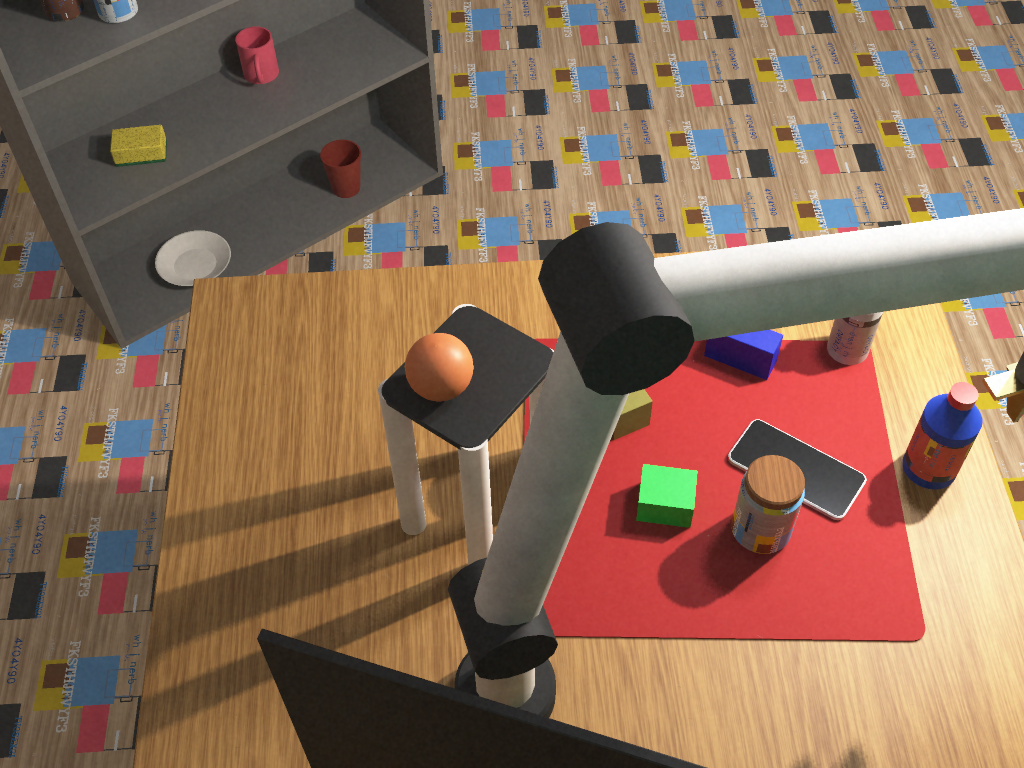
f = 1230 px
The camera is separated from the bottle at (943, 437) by 138cm.
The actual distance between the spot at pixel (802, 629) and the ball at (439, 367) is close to 52cm.
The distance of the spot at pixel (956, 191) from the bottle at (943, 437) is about 149cm.
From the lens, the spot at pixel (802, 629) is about 135cm away.
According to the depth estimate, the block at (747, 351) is 154cm from the camera.
